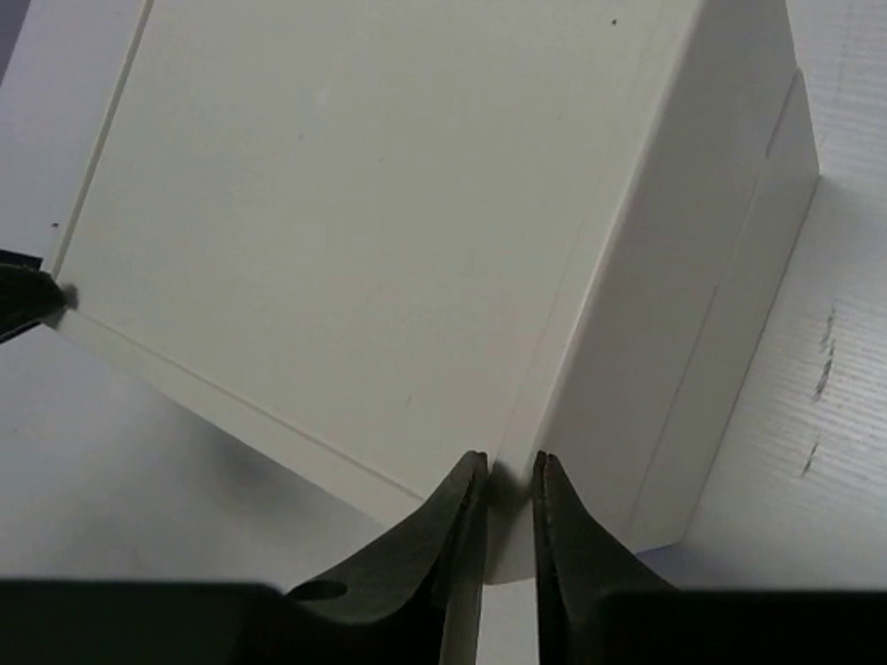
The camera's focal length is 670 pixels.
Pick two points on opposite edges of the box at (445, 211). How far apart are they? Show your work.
Physical size ≈ 26.1 cm
Endpoints: (117, 91), (761, 327)
Apparent size = √((761 - 117)² + (327 - 91)²) = 686 px
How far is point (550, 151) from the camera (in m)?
0.15
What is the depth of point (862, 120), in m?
0.28
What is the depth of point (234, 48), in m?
0.21
